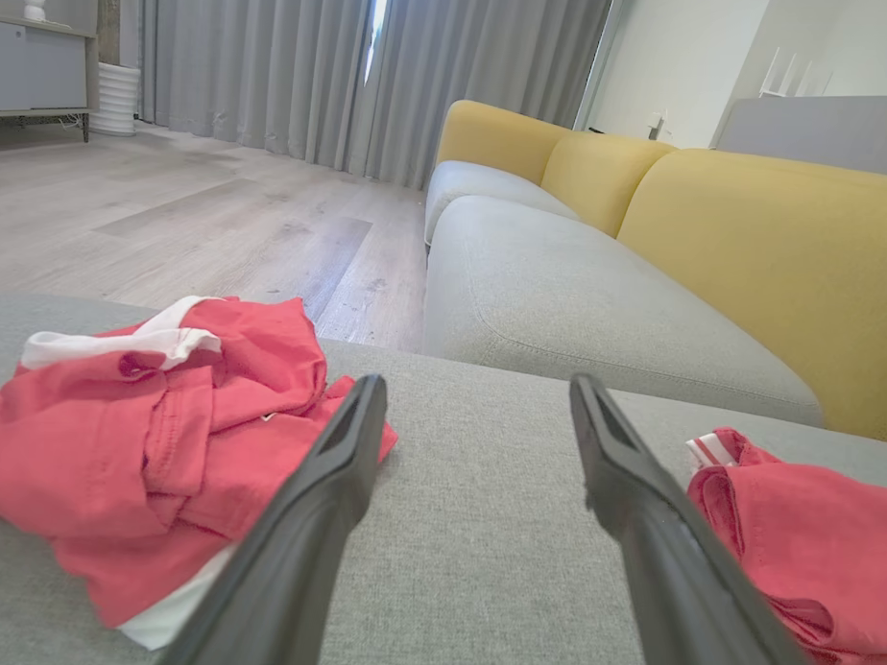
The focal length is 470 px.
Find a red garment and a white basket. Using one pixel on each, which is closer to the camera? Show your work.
Red garment: pixel (122, 454), depth ~ 15.3 cm
White basket: pixel (117, 78), depth ~ 237.5 cm
Depths: 15.3 < 237.5
Closer: red garment
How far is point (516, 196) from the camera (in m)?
1.757
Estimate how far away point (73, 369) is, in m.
0.184
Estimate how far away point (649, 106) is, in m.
2.225
